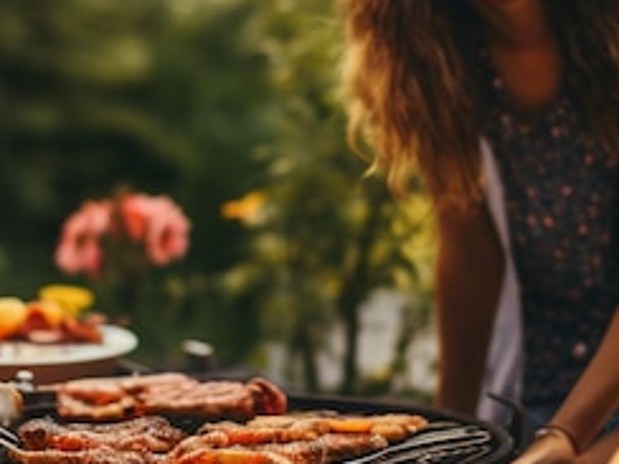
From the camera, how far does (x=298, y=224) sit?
22.0ft

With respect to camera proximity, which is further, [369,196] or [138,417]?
[369,196]

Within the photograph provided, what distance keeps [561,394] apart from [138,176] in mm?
10727

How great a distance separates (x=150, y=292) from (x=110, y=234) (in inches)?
98.4

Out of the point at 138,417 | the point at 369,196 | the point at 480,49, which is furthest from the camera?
the point at 369,196

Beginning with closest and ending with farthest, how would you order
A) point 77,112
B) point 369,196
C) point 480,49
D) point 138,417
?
1. point 138,417
2. point 480,49
3. point 369,196
4. point 77,112

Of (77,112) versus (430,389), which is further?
(77,112)

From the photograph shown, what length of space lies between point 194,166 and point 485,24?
32.0 feet

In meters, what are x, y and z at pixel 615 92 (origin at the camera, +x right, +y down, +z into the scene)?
(0.71, -0.32, 4.14)

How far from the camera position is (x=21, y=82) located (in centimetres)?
1403

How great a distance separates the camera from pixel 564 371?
14.2 feet

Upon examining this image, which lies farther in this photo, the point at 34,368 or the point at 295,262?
the point at 295,262

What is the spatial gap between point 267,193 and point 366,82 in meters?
2.23

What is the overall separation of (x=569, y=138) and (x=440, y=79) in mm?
363

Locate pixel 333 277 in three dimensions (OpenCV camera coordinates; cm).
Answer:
(9, 17, 665)

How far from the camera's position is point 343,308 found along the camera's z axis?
6.67m

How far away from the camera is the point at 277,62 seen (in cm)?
703

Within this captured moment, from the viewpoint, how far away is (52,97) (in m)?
14.1

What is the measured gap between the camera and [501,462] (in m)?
3.32

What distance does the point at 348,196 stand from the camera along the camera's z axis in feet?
21.7

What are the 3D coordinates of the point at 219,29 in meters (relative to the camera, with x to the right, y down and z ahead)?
(-0.79, -1.78, 15.59)

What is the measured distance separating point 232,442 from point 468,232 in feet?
4.27

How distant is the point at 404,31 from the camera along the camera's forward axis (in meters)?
4.43
